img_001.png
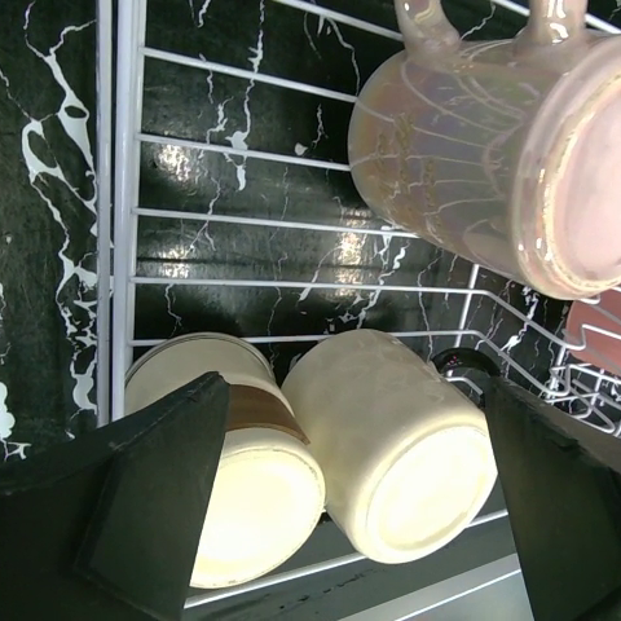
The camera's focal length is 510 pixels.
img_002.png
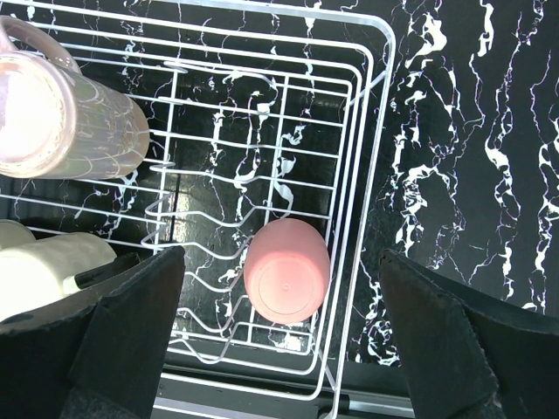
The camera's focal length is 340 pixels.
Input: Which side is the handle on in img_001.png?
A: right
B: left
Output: A: right
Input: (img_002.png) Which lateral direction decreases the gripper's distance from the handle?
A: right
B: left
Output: B: left
